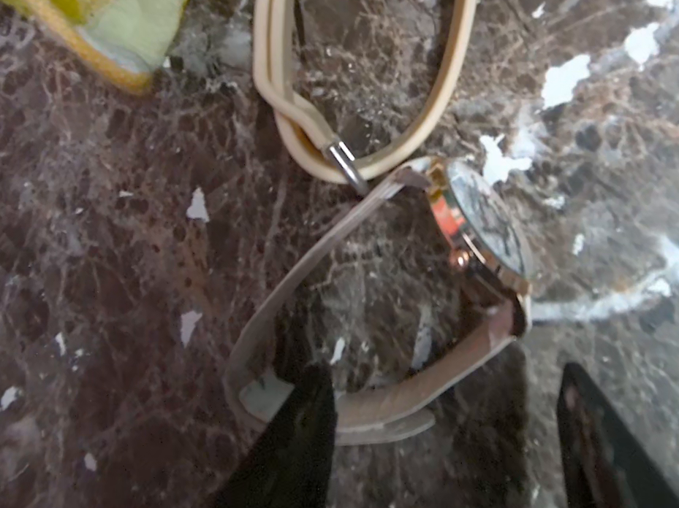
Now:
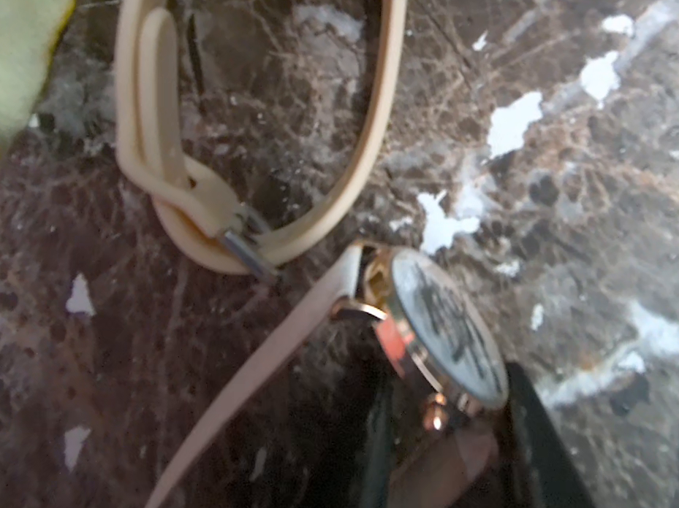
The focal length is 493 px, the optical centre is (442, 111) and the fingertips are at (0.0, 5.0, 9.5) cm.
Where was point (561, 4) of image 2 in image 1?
out of view
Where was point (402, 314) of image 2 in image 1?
[455, 204]
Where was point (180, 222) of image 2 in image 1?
[294, 135]
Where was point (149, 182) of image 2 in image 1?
[274, 98]
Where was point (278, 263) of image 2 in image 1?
[365, 178]
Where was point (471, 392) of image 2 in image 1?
[505, 265]
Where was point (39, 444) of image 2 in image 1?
[160, 323]
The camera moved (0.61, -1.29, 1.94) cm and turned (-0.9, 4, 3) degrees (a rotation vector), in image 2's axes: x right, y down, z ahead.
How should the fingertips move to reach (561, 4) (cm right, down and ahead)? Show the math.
Match in image 1: out of view, so can't triangulate
Estimated depth ≈ 10.5 cm
Right of the camera ≈ 2.5 cm
Down from the camera ≈ -2.1 cm
Offset = (right, down, depth) - fingertips = (2.5, -2.1, 10.5) - (0.0, 5.0, 9.5) = (2.5, -7.1, 1.0) cm
Would closing now pinch that exact spot? no
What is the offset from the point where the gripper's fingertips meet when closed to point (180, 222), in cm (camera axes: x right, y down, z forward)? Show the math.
Match in image 1: (294, 135)
Lens distortion: small
Corrected for the turn = (294, 135) rotated by (0.9, -4, -3) degrees = (257, 137)
Disparity in y = 137 - 222 = -85 px
Pixels from centre = 137 - 111 = 26 px
Depth = (focal length · move down - pixels from centre · move ahead) / disparity = (493 · (-1.29) - 26 · 1.94) / (-85) = (-635.97 - 50.44) / (-85) = -686.41 / (-85) = 8.1 cm
Right of the camera = (x - centre x) · depth / focal length = (180 - 442) · 8.1 / 493 = -4.3 cm
Down from the camera = (y - centre y) · depth / focal length = (222 - 111) · 8.1 / 493 = 1.8 cm
Offset = (right, down, depth) - fingertips = (-4.3, 1.8, 8.1) - (0.0, 5.0, 9.5) = (-4.3, -3.2, -1.4) cm
Would closing now pinch that exact spot? no
